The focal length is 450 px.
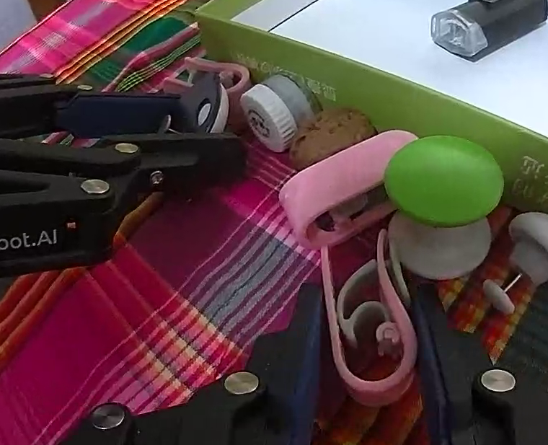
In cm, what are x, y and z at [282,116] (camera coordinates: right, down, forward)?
(0.2, -3.7, 15.5)

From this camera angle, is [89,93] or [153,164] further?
[89,93]

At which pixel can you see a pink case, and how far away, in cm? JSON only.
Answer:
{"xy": [338, 186], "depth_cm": 13.0}

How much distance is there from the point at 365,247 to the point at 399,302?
33 mm

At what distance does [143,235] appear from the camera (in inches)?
6.45

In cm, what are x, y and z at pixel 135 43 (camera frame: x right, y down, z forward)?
(-9.2, -11.0, 25.7)

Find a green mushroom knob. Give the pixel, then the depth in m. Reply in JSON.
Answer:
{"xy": [443, 179], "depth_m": 0.114}

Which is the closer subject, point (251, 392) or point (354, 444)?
point (251, 392)

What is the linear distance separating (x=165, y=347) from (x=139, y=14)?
246 millimetres

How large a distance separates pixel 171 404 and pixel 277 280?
0.05 meters

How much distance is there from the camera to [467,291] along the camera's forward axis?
0.12 m

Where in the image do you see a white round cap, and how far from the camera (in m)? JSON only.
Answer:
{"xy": [273, 114], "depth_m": 0.155}

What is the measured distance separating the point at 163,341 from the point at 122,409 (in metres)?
0.06

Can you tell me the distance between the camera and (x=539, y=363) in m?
0.10

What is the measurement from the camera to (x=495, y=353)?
0.11 metres

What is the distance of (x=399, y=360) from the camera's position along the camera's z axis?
109mm

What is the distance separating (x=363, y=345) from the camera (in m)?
0.11

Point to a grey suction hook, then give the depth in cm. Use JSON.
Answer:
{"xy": [544, 254], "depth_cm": 10.5}

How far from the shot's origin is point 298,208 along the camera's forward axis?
0.13m

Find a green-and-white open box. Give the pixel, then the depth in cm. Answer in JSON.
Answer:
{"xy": [511, 143], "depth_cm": 11.4}

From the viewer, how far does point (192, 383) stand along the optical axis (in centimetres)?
12.7

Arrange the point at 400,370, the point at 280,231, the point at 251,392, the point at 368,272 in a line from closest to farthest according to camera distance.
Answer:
the point at 251,392 < the point at 400,370 < the point at 368,272 < the point at 280,231

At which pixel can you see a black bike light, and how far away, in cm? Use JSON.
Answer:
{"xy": [493, 20], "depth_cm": 16.9}
